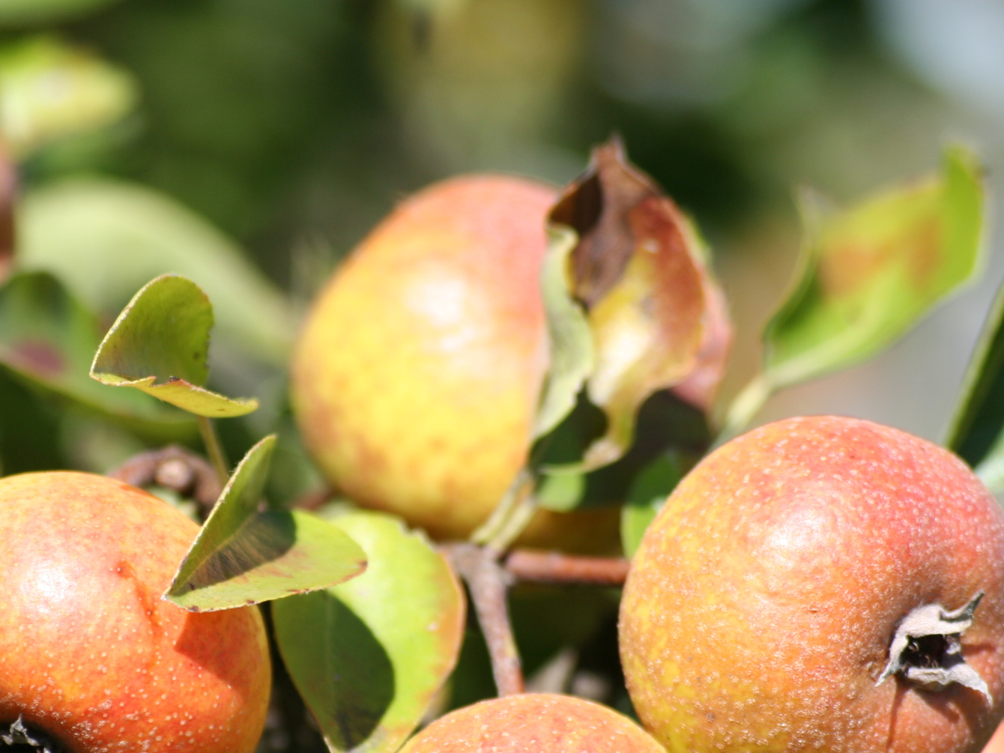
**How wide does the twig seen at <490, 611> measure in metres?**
Around 0.004 meters

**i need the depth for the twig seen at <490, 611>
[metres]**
Around 0.284 meters

